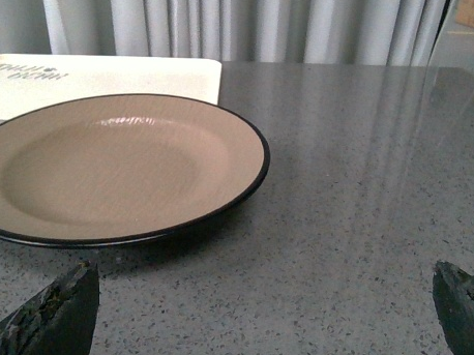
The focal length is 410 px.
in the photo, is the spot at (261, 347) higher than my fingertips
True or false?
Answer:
false
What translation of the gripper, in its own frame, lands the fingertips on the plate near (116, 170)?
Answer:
left 96 millimetres / down 91 millimetres / forward 219 millimetres
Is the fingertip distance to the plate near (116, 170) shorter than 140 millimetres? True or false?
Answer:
false
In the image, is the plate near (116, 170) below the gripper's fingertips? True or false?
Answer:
false
